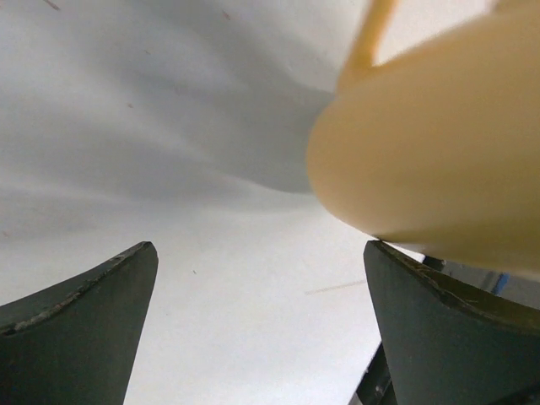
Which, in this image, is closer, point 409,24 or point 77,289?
point 77,289

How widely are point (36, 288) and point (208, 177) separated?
0.310 ft

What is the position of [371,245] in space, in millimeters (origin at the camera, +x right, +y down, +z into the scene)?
(39, 17, 142)

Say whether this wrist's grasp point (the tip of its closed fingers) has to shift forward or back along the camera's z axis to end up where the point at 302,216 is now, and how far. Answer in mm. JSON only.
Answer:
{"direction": "forward", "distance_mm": 43}

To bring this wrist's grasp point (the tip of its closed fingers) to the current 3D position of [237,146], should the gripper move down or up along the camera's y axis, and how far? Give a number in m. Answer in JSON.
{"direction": "up", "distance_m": 0.045}

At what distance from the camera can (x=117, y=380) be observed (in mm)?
108

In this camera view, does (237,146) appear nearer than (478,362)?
No

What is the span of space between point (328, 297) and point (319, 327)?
23 mm

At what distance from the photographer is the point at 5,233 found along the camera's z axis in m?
0.151

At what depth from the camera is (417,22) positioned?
16.9cm

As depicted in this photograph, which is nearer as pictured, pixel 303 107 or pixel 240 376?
pixel 303 107

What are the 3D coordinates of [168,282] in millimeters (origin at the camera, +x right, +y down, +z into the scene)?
(-52, 41, 184)

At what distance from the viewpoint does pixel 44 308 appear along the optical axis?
0.080 meters

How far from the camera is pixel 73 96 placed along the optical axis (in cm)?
13.9

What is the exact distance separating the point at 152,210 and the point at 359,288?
0.440 feet

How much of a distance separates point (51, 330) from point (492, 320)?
89 mm

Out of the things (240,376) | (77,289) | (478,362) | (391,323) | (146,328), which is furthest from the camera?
(240,376)

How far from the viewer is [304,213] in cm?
19.2

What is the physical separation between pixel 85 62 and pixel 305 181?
10.9 cm

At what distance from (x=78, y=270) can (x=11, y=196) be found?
0.044 meters

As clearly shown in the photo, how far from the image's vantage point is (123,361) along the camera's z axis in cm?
11.3

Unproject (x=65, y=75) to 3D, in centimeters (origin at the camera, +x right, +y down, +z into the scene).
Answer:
(-7.8, -4.8, 13.5)

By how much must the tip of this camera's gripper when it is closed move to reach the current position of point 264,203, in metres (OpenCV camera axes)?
(0.002, -0.019, 0.033)

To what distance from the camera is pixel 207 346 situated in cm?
20.8

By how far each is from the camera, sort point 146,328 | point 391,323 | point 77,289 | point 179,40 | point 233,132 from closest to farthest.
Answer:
point 77,289 → point 391,323 → point 179,40 → point 233,132 → point 146,328

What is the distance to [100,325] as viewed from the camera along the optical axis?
0.320 ft

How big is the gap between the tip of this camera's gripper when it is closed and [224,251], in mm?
42
